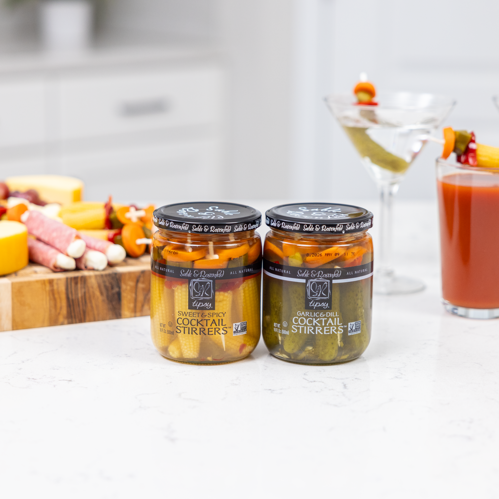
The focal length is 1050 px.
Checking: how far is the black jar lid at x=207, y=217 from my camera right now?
Roughly 75.9 cm.
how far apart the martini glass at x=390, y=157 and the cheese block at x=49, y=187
Roughly 34.0 cm.
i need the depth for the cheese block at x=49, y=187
Roughly 105.5 cm.
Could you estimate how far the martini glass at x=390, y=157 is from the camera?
Roughly 98.0 cm.
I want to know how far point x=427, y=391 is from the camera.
Roughly 75.1 cm.
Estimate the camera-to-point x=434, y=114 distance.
Roughly 95.6 cm.
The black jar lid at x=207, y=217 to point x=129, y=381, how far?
Roughly 13.1 cm.
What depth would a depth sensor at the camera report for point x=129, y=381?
Roughly 76.2 cm.
